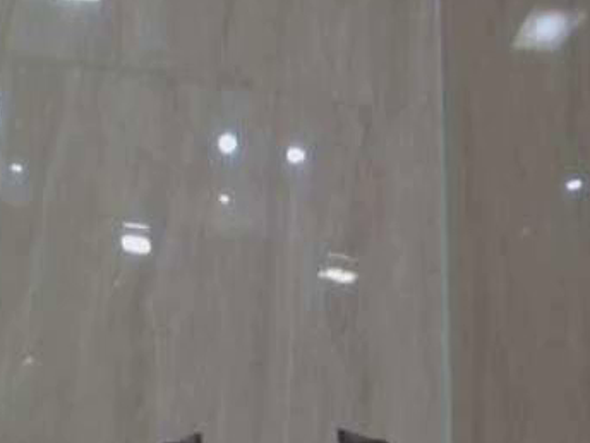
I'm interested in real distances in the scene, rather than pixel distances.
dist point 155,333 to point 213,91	9.8 inches
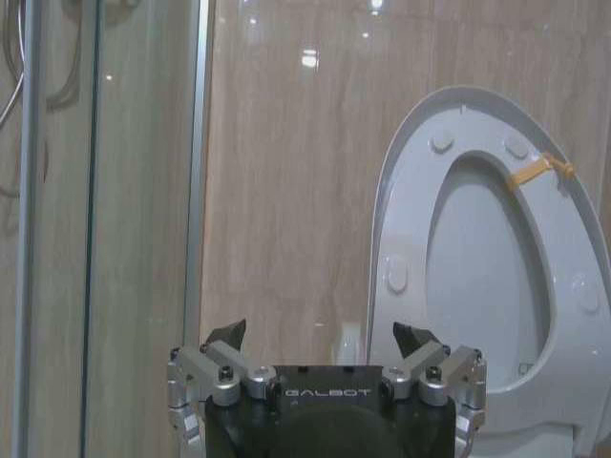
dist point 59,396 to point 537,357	28.3 inches
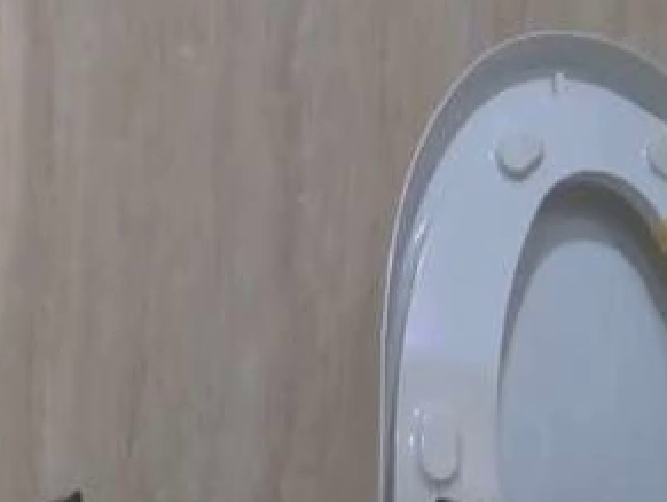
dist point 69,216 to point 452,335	17.8 inches
